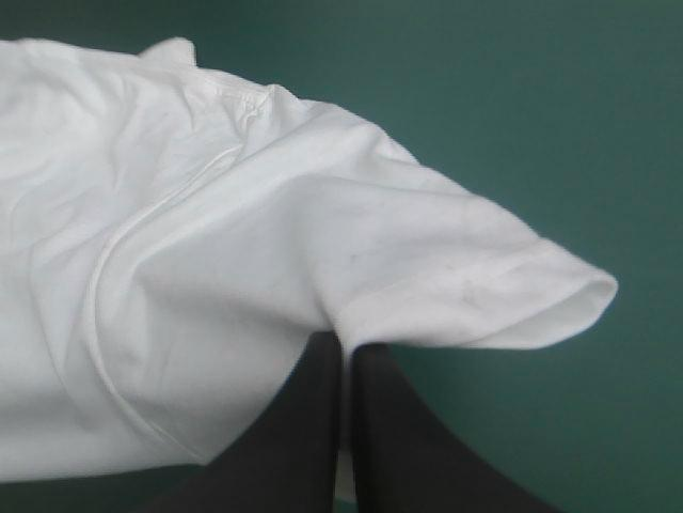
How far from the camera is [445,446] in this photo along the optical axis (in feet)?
0.248

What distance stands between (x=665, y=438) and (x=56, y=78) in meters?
0.405

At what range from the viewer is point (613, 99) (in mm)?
299

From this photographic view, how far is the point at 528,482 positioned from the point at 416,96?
22.6 centimetres

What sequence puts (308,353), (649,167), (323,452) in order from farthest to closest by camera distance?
1. (649,167)
2. (308,353)
3. (323,452)

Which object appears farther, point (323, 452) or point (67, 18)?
point (67, 18)

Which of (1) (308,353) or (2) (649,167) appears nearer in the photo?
(1) (308,353)

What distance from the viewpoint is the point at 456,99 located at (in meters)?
0.309

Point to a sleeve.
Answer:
[502,282]

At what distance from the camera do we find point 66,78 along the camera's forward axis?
323mm

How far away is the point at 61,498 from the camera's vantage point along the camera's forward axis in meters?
0.320

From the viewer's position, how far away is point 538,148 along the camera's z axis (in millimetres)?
303

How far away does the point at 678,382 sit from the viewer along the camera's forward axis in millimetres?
288

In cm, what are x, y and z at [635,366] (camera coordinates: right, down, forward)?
(16.1, 7.3, 29.1)

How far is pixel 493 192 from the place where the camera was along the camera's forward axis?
0.304 m

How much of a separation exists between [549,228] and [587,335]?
2.45 inches

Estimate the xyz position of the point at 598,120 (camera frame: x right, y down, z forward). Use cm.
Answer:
(14.5, -6.3, 30.0)

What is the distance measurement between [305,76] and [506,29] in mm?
120
